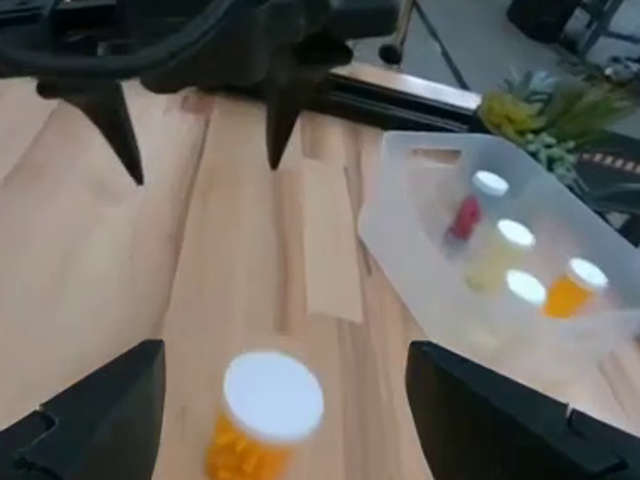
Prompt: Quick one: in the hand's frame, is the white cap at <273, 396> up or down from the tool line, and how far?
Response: Down by 77 mm

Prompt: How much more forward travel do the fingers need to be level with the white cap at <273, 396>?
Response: Approximately 102 mm

